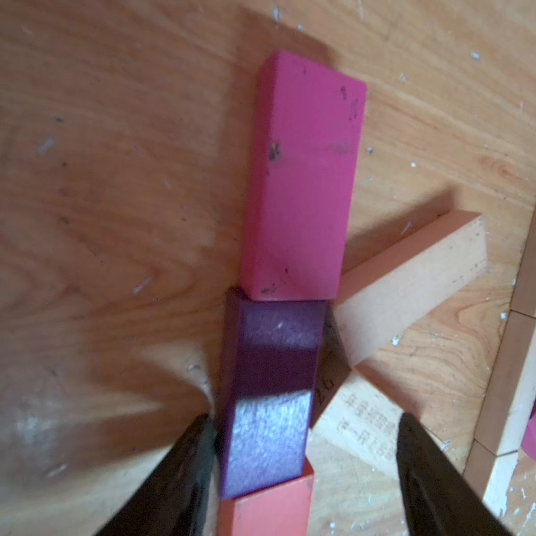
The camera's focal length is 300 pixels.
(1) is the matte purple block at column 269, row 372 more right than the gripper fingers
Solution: no
